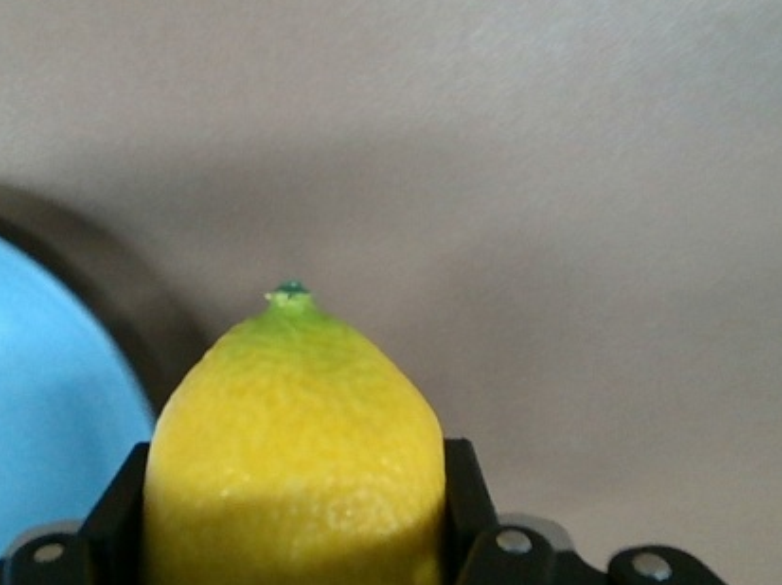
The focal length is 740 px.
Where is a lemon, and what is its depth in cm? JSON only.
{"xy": [294, 478], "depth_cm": 11.5}
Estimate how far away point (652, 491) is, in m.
0.229
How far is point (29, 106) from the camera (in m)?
0.225
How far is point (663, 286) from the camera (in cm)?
22.1
